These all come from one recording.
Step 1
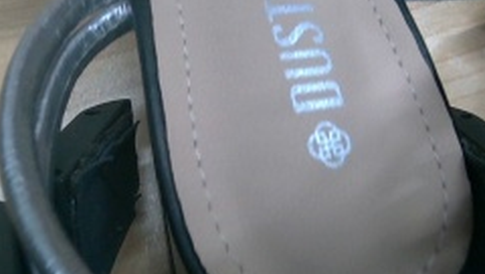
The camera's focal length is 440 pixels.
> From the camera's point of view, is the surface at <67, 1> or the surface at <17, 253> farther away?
the surface at <67, 1>
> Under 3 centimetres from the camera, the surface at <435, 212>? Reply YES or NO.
NO
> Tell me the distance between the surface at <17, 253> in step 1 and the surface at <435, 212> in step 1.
6.8 centimetres
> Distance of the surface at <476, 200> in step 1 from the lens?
8.0 centimetres
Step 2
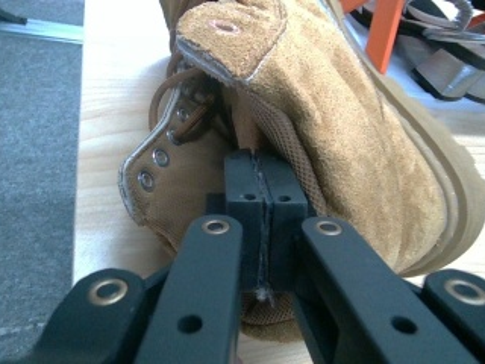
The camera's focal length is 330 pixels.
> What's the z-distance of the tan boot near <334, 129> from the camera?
10.0 centimetres
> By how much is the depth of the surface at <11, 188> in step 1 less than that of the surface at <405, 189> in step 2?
5.4 centimetres
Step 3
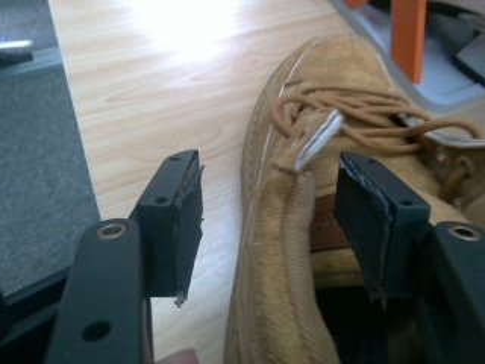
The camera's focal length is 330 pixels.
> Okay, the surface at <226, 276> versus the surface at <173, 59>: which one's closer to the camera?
the surface at <226, 276>
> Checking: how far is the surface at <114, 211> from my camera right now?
23.8 centimetres
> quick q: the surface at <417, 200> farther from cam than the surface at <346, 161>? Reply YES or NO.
NO
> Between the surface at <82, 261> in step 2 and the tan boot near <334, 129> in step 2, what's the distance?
13.4 centimetres
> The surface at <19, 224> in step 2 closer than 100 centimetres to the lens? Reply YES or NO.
YES
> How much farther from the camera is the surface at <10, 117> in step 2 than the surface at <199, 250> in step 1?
79.5 centimetres
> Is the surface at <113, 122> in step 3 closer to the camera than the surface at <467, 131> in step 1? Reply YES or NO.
NO
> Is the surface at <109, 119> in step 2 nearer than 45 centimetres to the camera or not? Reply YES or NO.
YES
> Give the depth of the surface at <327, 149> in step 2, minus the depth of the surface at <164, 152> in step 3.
-16.4 centimetres
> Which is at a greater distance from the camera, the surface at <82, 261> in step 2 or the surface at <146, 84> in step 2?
the surface at <146, 84> in step 2
